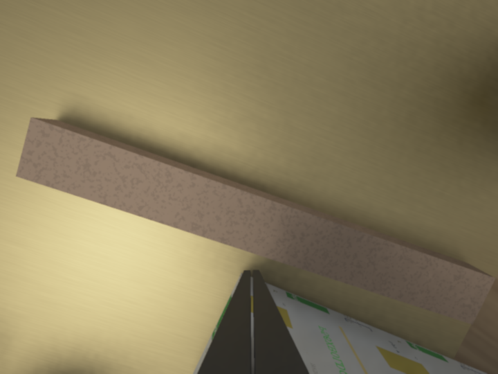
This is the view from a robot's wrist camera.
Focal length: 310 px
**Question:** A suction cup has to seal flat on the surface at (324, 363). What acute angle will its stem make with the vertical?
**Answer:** ~90 degrees

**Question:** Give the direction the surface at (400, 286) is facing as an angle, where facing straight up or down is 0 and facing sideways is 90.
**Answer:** ~0 degrees

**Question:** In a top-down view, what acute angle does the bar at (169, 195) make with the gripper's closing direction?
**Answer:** ~21 degrees

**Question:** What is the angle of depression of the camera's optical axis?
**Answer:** ~80 degrees

